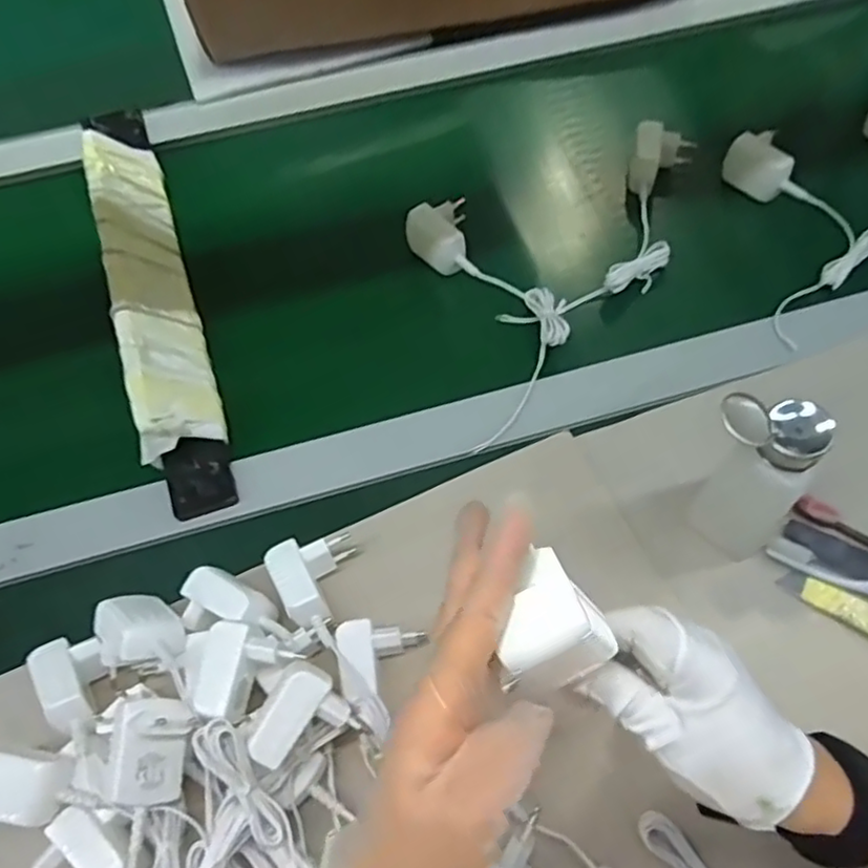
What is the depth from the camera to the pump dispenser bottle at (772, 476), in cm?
44.5
